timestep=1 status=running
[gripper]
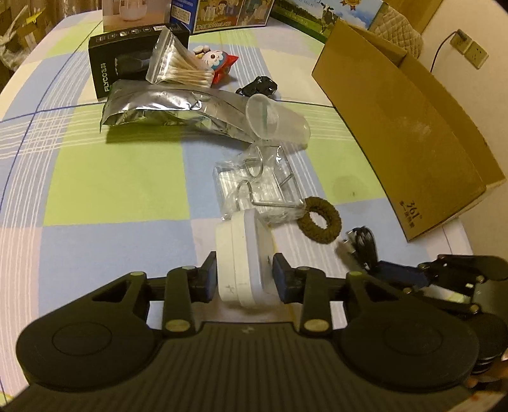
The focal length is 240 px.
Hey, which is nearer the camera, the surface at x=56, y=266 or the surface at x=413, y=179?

The surface at x=56, y=266 is closest.

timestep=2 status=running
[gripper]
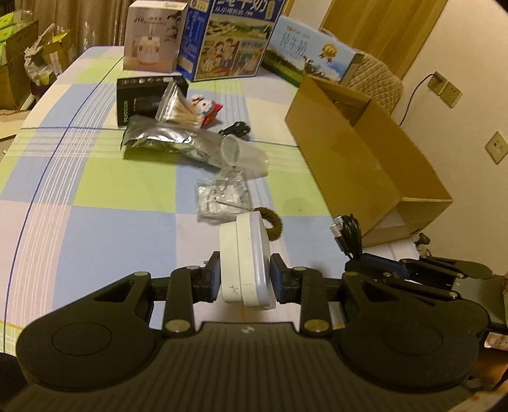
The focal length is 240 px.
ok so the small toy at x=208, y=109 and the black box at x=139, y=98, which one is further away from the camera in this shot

The small toy is further.

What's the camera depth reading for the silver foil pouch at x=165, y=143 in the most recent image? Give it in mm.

I'd estimate 321 millimetres.

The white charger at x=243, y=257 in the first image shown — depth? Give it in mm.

It's about 131 millimetres away.

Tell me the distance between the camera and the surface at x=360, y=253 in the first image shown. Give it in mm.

Looks like 187 millimetres.

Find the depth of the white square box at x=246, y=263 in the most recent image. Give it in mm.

Maybe 130 millimetres.

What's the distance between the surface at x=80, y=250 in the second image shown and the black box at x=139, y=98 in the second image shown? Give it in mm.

Straight line: 261 millimetres.

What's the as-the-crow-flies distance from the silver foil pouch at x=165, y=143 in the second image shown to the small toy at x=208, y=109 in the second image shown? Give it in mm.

About 127 millimetres, straight-line.

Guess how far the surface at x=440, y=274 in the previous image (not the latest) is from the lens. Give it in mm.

It's 149 millimetres away.

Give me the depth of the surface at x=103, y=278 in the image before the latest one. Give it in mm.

Depth: 157 millimetres.

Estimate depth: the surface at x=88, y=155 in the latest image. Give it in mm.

The depth is 310 millimetres.

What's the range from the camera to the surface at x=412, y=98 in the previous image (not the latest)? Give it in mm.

208 millimetres.

